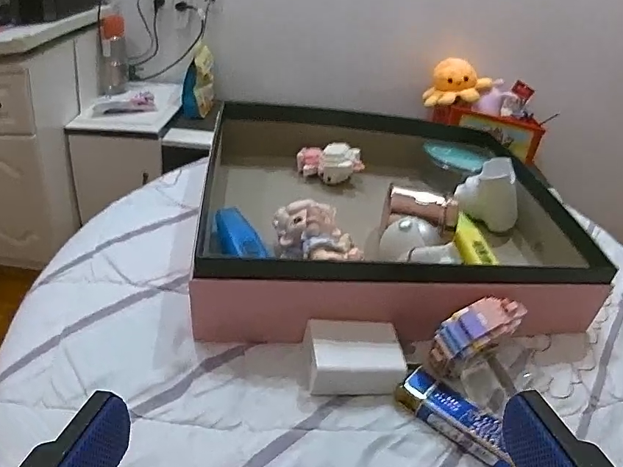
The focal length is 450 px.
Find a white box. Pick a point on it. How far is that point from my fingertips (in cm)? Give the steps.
Where the fingertips would meet: pixel (310, 382), depth ≈ 13.1 cm
White box: pixel (353, 356), depth ≈ 23.0 cm
Forward = object depth - fingertip depth = 23.0 - 13.1 = 9.9 cm
Right of the fingertips ≈ 2.2 cm
Down from the fingertips ≈ 1.3 cm
Distance = sqrt(forward^2 + right^2 + down^2) = sqrt(9.9^2 + 2.2^2 + 1.3^2) = 10.2 cm
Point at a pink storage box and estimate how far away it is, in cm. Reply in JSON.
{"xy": [553, 269], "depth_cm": 25.3}
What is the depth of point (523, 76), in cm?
133.0
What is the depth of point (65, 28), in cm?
96.6
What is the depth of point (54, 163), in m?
1.09
